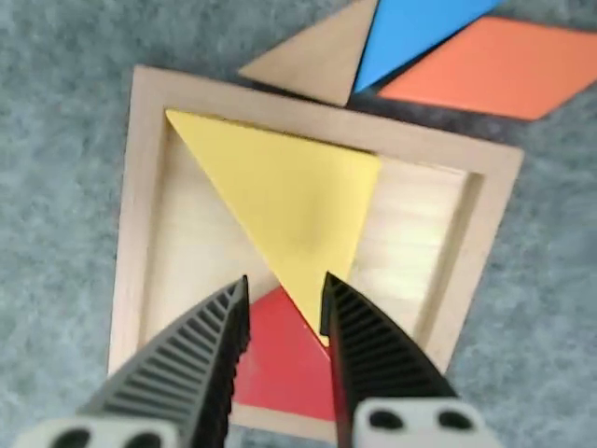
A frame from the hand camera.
Find the real distance, not the image one, between the tan triangle at <312, 61> and the yellow triangle at <288, 196>. Roughly is fine. Don't use digits.

four centimetres

How much distance separates the camera from the tan triangle at <312, 61>? Roughly is fine. Don't use digits.

twelve centimetres

Am I right that the yellow triangle at <288, 196> is closer to the camera than the spot at pixel <20, 236>, or not? True or false?

true

How far into the scene is the spot at pixel <384, 199>, counting from the camera? Roughly is fine. Don't use digits.

fourteen centimetres

Seen from the camera, which is farther off, the spot at pixel <357, 316> or the wooden tray at <139, 233>?

the wooden tray at <139, 233>

From the camera, how far is the spot at pixel <327, 79>? Roughly is fine. Don't use digits.

thirteen centimetres

Tell me the distance from the viewpoint to the spot at pixel <421, 336>. Roughly is fine. Don't use digits.

sixteen centimetres

